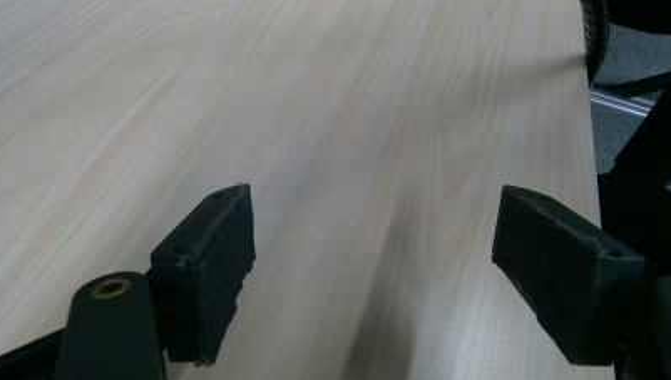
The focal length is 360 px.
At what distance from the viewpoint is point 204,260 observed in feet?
0.229

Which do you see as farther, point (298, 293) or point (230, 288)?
point (298, 293)

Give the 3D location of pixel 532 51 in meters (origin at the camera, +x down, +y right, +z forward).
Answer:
(-0.091, 0.130, 0.233)

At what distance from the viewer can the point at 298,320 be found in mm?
133

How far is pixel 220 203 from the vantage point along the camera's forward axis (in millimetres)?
88

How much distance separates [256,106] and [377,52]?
0.273 ft

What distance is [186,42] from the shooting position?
0.690ft

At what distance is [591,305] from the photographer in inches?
2.66

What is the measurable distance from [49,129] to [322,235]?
0.137 metres

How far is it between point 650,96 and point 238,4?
1.538 meters

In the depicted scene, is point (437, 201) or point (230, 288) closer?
point (230, 288)

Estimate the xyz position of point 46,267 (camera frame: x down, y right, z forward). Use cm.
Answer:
(2.9, -10.7, 13.6)

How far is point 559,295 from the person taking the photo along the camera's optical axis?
0.248ft

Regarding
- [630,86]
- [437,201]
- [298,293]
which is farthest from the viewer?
[630,86]

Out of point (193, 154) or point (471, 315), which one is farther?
point (193, 154)

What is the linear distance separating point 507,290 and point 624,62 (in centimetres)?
163.1

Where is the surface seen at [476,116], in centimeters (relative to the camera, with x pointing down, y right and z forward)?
(-4.0, 7.7, 19.6)

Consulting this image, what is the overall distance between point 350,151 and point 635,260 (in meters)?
0.126

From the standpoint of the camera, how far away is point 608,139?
3.623 ft

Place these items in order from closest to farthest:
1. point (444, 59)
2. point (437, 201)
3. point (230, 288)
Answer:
point (230, 288) < point (437, 201) < point (444, 59)

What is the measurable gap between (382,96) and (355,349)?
130 mm

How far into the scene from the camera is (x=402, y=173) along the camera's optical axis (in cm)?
17.2

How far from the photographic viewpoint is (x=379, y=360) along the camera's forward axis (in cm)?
12.8
